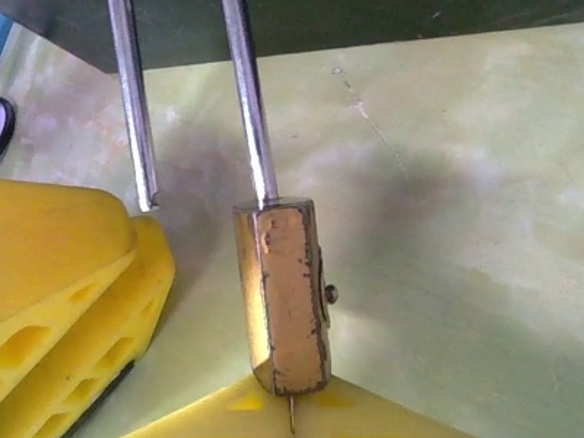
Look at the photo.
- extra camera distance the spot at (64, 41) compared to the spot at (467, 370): 86 millimeters
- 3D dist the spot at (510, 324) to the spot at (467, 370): 11 millimeters
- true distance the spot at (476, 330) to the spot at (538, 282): 13 millimeters
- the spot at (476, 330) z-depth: 100 millimeters
